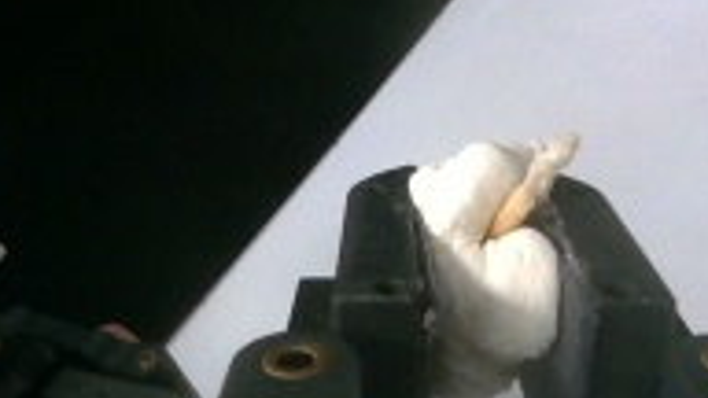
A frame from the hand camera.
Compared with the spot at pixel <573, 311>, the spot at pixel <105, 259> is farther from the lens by 715 mm.
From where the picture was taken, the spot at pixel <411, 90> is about 465 mm away.
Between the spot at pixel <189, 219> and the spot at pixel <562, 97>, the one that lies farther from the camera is the spot at pixel <189, 219>.
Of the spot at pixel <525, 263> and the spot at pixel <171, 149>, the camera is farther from the spot at pixel <171, 149>.
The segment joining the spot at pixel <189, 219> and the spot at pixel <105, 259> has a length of 91 mm.
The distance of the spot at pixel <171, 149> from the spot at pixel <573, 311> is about 736 mm.
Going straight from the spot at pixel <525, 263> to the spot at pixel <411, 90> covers 381 mm.
